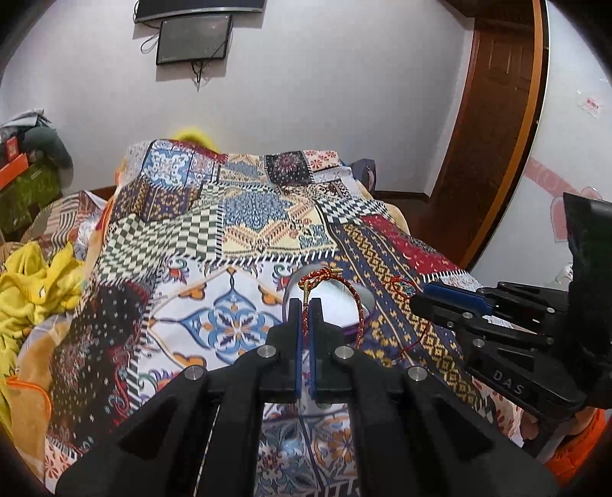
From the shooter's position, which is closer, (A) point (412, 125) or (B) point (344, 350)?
(B) point (344, 350)

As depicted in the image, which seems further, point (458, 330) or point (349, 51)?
point (349, 51)

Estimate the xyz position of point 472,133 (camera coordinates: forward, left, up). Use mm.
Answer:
(1423, -1372, 933)

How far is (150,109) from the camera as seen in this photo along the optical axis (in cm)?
95.6

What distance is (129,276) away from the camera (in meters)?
0.258

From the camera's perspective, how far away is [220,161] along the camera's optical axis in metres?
0.694

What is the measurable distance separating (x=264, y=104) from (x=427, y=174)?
64.14 inches

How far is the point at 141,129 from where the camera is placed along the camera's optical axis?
3.285 feet

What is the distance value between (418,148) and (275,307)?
79.75 inches

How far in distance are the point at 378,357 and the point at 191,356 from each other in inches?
7.03

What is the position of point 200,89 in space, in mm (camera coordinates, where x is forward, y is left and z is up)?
(1009, 601, 886)

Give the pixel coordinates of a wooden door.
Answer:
(493,126)

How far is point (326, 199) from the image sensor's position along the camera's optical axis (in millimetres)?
470

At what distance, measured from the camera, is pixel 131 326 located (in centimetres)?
19.1

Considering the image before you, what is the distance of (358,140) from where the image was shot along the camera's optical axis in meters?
1.555

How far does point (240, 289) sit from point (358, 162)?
143.8 cm

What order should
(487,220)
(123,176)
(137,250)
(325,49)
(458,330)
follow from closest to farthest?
(458,330) < (137,250) < (123,176) < (487,220) < (325,49)

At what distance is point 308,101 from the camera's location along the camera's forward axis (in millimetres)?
1272
